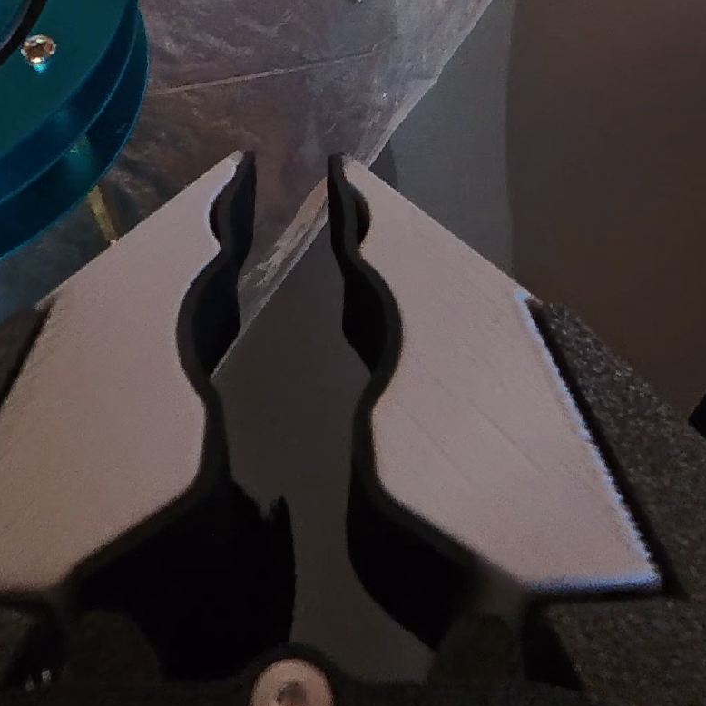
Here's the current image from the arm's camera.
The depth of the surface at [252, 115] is 0.216 meters.
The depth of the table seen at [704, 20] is 0.248 meters.
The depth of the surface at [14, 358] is 0.085 meters.
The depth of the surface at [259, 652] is 0.171 meters.
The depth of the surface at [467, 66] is 0.231 meters.
